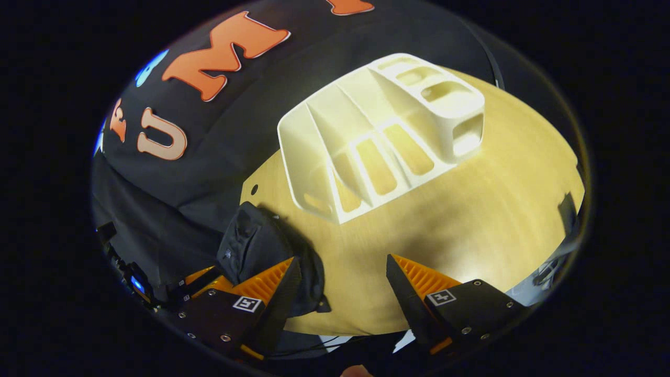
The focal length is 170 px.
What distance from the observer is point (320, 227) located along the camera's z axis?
36.7 centimetres

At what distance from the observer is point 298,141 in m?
0.367

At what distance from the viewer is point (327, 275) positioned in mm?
304

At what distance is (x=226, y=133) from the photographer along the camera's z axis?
0.495 m

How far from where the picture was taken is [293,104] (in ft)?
1.595

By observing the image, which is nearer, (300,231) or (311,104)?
(311,104)

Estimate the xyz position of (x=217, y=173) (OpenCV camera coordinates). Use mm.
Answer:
(-574, -106, 659)

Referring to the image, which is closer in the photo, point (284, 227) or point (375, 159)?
point (375, 159)

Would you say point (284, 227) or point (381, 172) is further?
point (284, 227)

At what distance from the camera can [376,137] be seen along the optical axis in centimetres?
37.9

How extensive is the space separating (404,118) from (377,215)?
254 millimetres

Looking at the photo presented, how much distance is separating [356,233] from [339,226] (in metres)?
0.043

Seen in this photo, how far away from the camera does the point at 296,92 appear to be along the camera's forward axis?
442mm

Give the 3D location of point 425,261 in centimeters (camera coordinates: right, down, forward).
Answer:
(13.6, 11.8, 20.8)

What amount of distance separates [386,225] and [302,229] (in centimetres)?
21.2

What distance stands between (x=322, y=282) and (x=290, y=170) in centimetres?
25.7

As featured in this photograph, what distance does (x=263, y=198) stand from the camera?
0.582 m
